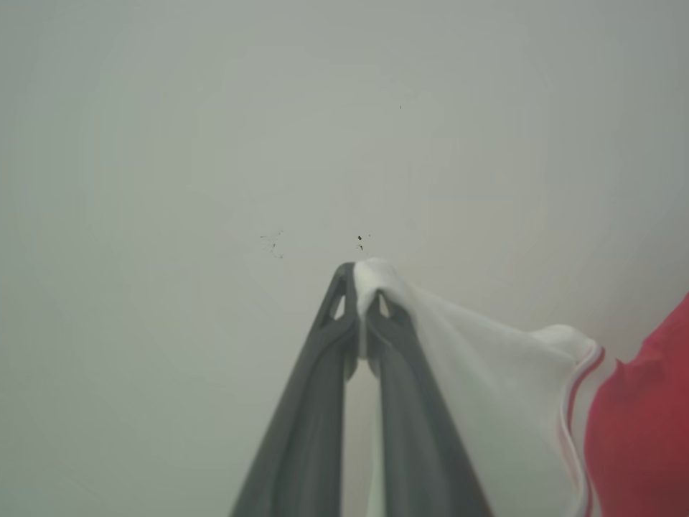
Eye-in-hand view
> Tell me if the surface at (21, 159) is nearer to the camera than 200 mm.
nope
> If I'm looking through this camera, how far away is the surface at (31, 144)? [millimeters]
approximately 392 mm
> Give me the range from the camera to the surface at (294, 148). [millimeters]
approximately 411 mm
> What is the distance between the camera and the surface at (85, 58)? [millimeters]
approximately 395 mm
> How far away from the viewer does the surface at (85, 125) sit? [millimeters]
approximately 397 mm
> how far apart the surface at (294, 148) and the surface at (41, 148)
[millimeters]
approximately 273 mm
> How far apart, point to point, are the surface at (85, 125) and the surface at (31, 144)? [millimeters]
approximately 60 mm
